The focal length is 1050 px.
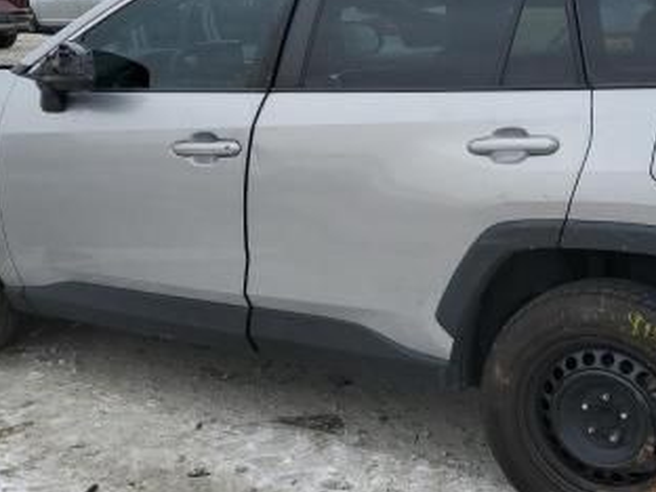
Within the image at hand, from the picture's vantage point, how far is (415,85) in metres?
3.05

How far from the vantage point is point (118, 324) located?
12.6 feet

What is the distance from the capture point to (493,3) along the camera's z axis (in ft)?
9.87

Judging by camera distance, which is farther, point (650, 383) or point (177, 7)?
point (177, 7)

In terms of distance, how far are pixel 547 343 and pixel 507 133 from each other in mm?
585

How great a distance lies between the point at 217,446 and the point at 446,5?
165 centimetres

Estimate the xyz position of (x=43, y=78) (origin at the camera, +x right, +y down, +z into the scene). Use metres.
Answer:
(-0.98, -0.58, 3.75)

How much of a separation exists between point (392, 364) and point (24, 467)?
1265 mm

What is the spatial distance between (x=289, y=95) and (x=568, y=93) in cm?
91

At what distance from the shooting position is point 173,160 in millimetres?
3470

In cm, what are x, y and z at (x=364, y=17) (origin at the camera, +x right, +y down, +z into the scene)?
(12, -70, 325)

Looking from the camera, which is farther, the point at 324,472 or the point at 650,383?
the point at 324,472

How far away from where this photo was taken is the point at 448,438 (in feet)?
12.0

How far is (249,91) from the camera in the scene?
338 centimetres

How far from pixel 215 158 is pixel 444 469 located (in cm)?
125

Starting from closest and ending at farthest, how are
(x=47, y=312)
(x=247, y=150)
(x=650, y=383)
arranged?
(x=650, y=383) → (x=247, y=150) → (x=47, y=312)

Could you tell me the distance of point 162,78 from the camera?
3.61m

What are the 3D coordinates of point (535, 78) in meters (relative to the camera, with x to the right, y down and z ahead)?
(0.57, -0.46, 2.86)

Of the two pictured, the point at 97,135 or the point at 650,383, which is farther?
the point at 97,135

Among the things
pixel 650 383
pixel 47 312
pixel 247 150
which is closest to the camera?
pixel 650 383

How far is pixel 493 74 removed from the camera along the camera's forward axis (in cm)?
293

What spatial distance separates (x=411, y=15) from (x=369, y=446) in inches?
57.1

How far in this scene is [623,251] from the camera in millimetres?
2684
